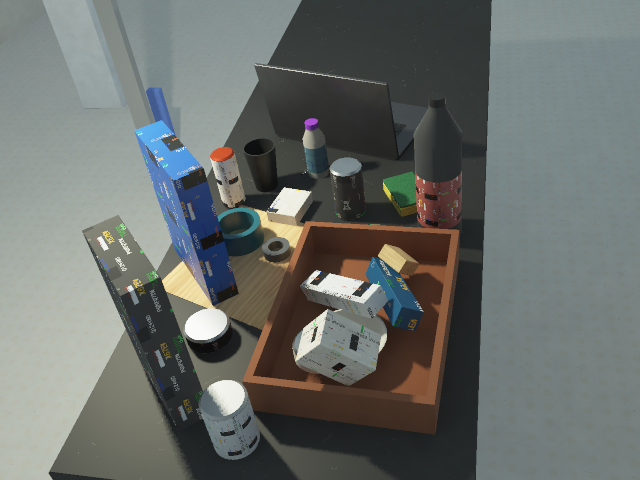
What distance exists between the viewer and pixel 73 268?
2953mm

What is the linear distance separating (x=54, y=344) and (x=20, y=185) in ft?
4.016

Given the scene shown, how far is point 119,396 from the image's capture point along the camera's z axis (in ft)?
3.939

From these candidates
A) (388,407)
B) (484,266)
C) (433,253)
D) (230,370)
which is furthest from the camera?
(484,266)

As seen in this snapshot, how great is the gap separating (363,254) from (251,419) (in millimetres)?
456

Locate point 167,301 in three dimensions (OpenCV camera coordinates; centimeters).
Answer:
(-21.4, 8.6, 97.7)

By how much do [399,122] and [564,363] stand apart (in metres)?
1.053

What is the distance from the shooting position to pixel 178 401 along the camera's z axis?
109.2 centimetres

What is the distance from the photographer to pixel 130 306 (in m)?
0.947

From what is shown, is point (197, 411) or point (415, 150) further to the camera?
point (415, 150)

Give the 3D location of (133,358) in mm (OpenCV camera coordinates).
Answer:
(-338, 215, 1264)

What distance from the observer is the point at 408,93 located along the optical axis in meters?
1.875

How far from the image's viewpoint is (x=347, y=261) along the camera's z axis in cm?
138.6

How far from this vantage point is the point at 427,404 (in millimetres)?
1020

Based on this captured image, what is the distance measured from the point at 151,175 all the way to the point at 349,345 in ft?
1.822

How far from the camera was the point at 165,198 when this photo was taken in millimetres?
1304

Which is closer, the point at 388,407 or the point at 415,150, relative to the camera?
the point at 388,407
